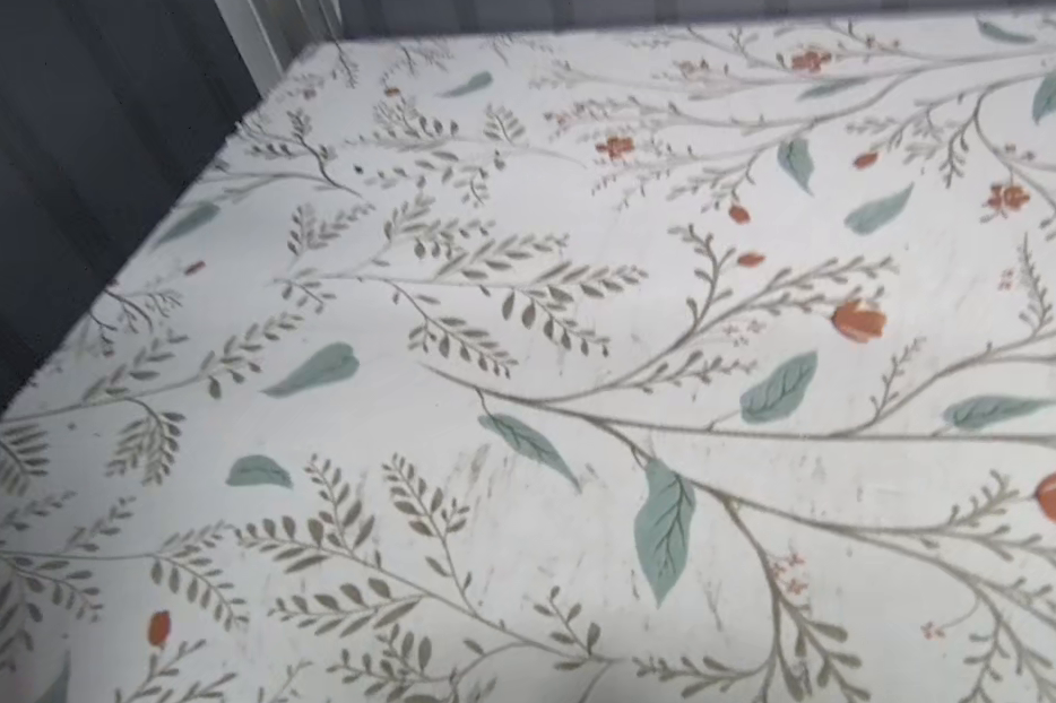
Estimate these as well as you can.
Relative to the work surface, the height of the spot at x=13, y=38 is six centimetres.
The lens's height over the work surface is seventeen centimetres.
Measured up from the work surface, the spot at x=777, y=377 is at zero centimetres.
